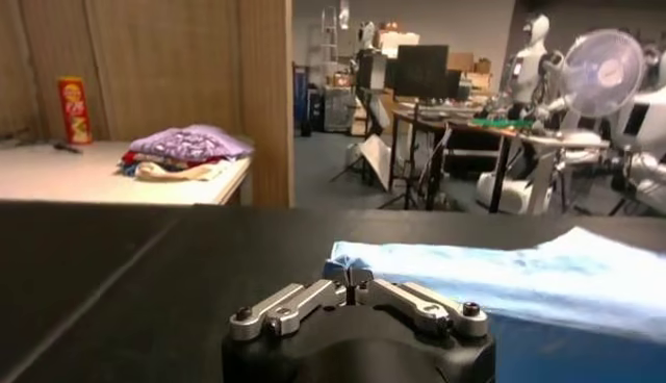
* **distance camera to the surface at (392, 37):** 651.5 centimeters.
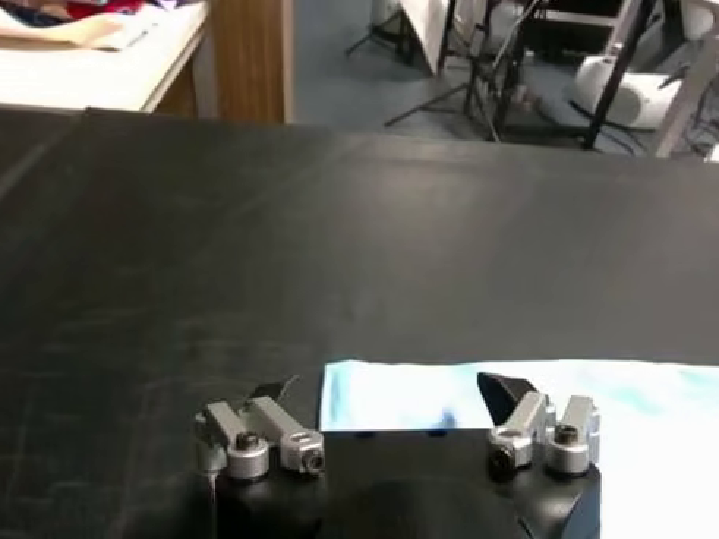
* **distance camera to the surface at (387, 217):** 35.1 centimeters.
